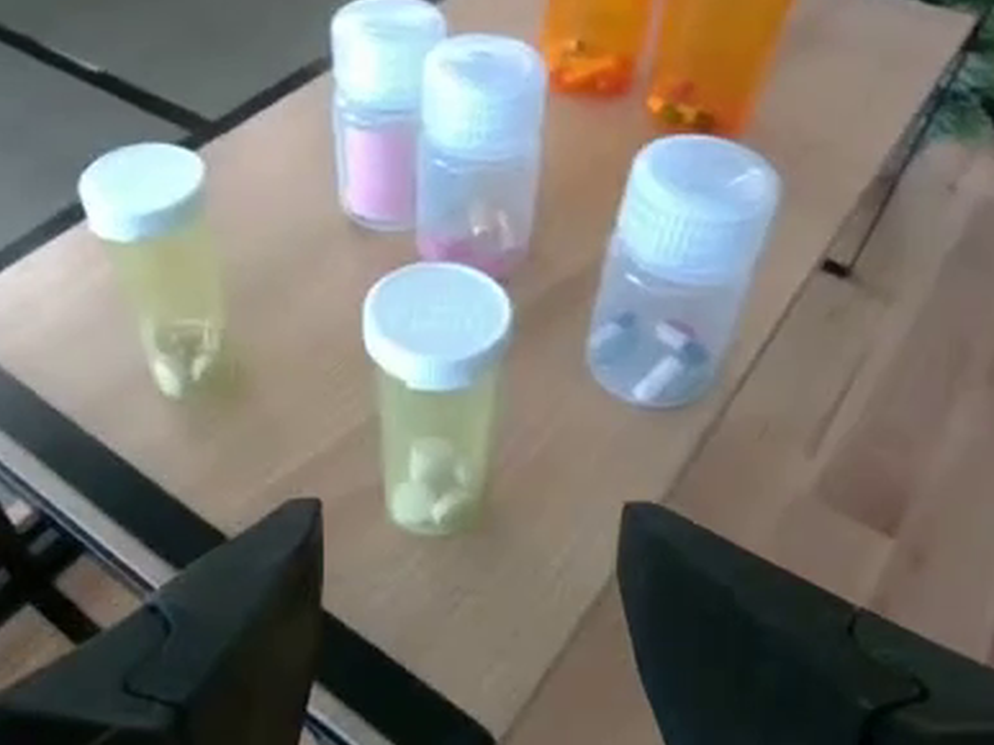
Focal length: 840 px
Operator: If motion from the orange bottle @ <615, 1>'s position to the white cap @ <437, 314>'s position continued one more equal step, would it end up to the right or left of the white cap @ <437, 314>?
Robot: left
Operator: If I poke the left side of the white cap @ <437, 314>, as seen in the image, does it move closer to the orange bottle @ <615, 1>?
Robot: yes
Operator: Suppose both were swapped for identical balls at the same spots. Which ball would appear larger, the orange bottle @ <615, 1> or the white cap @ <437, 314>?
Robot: the white cap
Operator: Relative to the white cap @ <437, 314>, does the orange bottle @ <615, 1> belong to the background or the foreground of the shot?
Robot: the background
